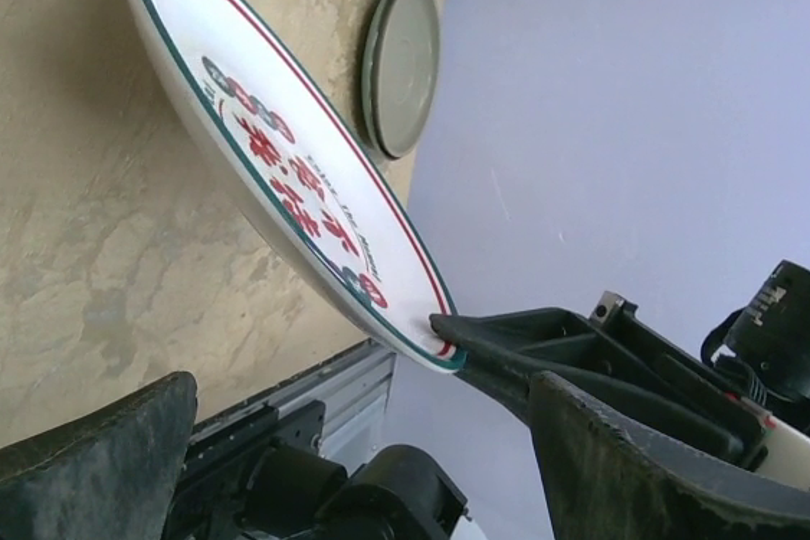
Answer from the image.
lateral gap from the gripper to the grey plate at (x=406, y=52): 2cm to the right
the red-lettered white plate at (x=301, y=176) lateral displacement from the fingertips: 3cm to the left
the grey plate at (x=406, y=52) approach depth from fingertips: 40cm
the red-lettered white plate at (x=301, y=176) distance from viewpoint: 24cm
